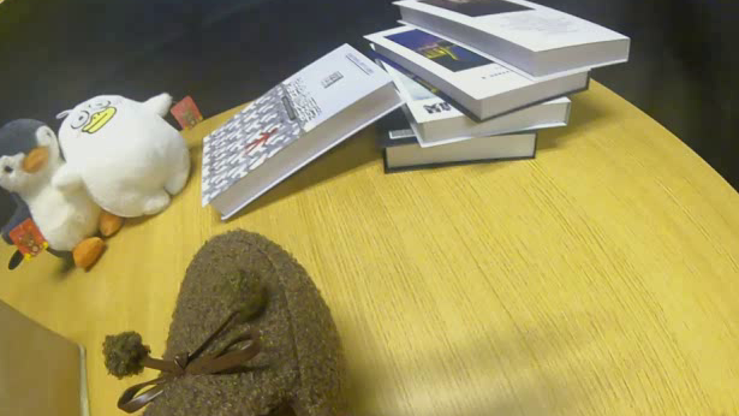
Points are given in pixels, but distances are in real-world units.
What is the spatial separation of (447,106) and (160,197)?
36.3 centimetres

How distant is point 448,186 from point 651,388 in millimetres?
279

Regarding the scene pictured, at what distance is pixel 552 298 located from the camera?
28.3 centimetres

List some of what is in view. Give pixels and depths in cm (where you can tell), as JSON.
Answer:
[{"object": "pom-pom lace bow", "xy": [248, 346]}, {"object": "pale wooden table", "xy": [570, 312], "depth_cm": 27.2}]

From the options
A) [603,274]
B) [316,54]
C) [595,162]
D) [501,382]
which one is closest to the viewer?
[501,382]

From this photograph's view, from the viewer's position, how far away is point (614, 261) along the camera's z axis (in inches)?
11.59

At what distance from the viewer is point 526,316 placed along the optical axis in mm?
277

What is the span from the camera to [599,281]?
11.20 inches

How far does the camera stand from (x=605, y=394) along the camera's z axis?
219mm

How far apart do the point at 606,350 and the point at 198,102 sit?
661 millimetres

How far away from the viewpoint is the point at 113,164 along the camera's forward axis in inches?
15.70

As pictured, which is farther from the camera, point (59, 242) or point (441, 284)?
point (59, 242)

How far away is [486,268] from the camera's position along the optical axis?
0.316 metres

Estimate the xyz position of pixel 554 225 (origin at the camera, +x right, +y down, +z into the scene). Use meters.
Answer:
(0.168, 0.011, 0.331)

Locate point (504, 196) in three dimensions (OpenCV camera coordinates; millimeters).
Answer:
(129, -16, 365)

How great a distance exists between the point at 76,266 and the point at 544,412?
56.9cm

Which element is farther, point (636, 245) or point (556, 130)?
point (556, 130)

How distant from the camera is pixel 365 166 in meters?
0.429
